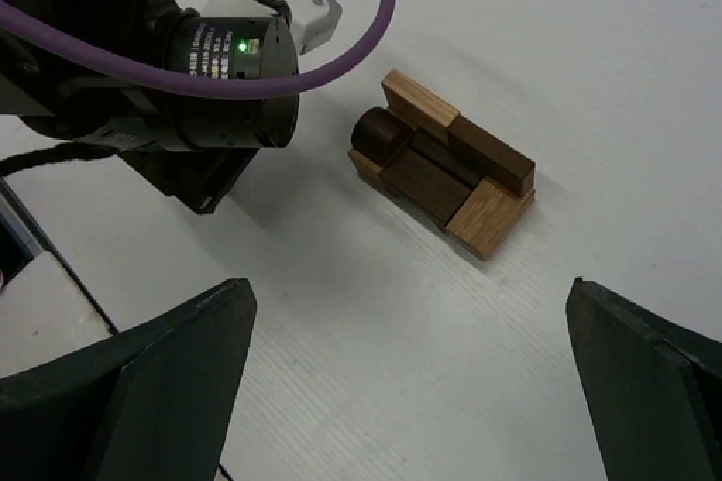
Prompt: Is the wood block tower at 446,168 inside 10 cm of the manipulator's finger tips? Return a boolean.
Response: False

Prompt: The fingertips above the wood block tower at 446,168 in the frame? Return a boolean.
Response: False

